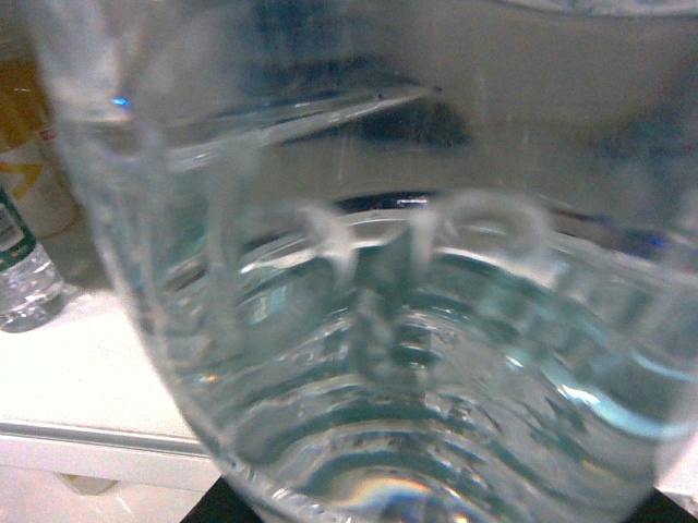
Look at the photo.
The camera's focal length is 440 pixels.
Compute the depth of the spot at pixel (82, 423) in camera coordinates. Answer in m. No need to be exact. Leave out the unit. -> 0.29
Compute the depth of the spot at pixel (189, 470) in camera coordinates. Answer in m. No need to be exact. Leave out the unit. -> 0.27
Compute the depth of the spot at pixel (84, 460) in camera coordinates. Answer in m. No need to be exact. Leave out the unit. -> 0.28
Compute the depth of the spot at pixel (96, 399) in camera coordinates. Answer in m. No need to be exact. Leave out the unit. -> 0.31
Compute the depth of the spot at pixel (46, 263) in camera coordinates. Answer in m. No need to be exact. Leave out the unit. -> 0.34
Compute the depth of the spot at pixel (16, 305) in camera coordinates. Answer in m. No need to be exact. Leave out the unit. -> 0.34
